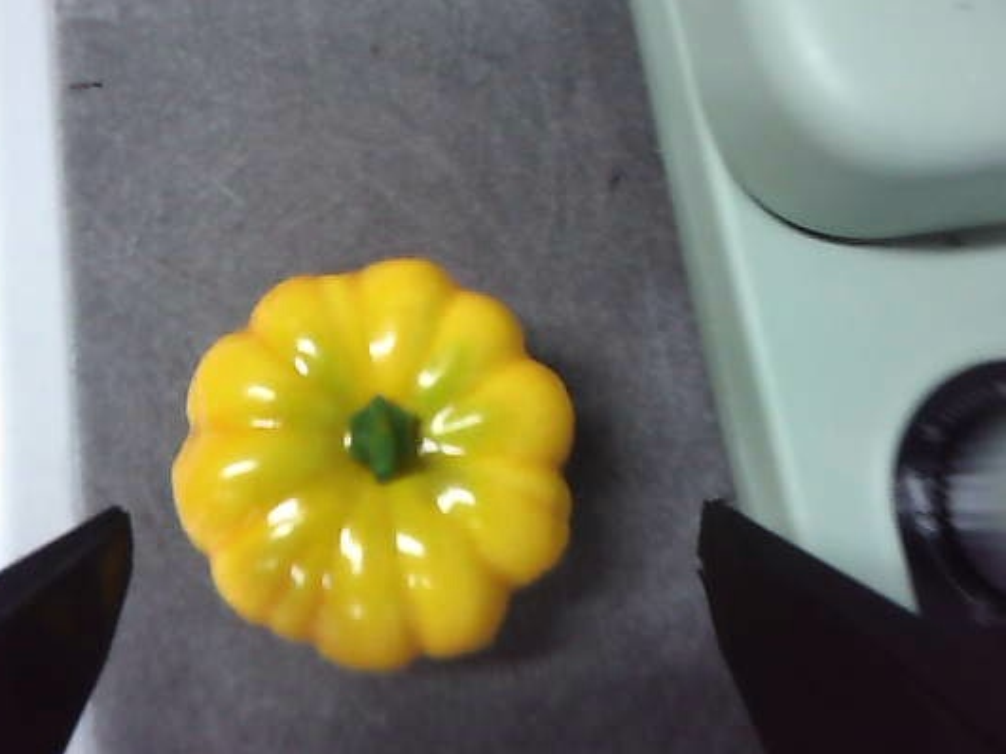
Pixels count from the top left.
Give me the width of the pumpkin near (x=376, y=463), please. roughly 7.3 cm
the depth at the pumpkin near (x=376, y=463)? roughly 15.3 cm
